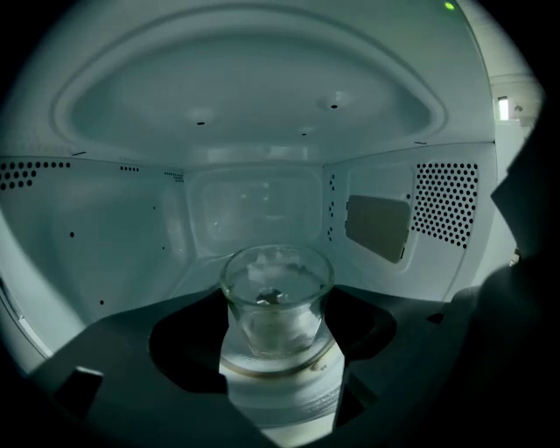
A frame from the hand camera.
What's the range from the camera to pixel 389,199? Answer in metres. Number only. 0.127
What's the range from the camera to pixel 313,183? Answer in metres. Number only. 0.277
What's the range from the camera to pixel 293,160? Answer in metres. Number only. 0.232
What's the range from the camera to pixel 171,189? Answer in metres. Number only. 0.201
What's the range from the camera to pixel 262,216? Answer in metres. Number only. 0.283
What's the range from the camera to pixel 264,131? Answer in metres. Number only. 0.144
